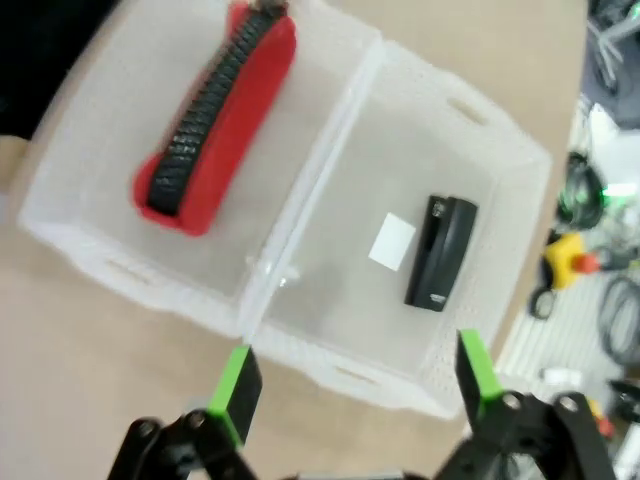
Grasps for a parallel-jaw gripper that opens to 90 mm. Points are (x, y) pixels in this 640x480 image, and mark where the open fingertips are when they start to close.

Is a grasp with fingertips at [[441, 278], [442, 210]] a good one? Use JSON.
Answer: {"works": false, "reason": "too_narrow"}

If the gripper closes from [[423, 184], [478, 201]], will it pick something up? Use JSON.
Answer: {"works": false, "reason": "off_balance"}

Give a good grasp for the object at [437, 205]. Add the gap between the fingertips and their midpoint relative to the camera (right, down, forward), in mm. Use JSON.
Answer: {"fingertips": [[420, 196], [471, 252]], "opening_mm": 83, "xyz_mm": [128, -21, 353]}

